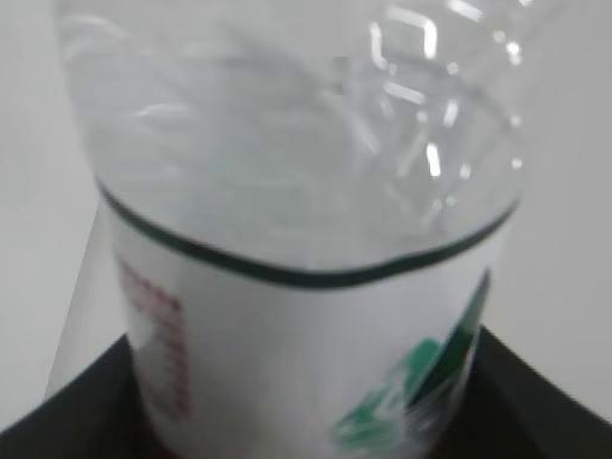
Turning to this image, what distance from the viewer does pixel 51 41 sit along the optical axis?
0.462 m

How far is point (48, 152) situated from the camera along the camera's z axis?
0.466m

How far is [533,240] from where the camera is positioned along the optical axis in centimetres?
41.9

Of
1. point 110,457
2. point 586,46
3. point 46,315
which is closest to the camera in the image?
point 110,457

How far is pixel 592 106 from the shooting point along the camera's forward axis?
404mm

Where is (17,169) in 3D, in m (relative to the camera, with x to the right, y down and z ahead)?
(-0.208, -0.044, 0.429)

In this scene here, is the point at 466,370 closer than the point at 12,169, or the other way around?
the point at 466,370

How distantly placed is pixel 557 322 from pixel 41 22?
1.432 feet

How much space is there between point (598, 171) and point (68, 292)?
1.376 ft

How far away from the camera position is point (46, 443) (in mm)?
74

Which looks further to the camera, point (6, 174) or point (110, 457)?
point (6, 174)

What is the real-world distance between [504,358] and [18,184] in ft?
1.357

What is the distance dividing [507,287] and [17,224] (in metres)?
0.354

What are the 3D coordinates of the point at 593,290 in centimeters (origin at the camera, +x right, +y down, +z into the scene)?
(19.7, 4.2, 40.9)

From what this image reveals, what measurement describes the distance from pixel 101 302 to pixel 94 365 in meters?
0.415

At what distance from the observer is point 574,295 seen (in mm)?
411

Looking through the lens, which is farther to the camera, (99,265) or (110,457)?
(99,265)

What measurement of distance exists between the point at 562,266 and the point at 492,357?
35.1 centimetres

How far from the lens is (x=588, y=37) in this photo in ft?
1.318

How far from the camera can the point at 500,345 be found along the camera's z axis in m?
0.101

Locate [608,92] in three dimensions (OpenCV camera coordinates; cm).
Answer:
(20.6, -9.4, 40.2)

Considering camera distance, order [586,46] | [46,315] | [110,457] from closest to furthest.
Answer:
1. [110,457]
2. [586,46]
3. [46,315]

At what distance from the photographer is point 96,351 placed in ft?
1.552
